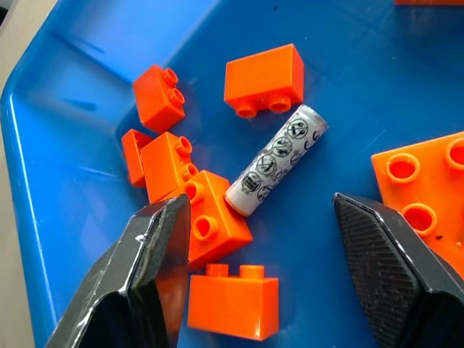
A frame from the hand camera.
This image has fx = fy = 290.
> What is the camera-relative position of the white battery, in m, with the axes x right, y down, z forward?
(0.027, -0.016, 0.104)
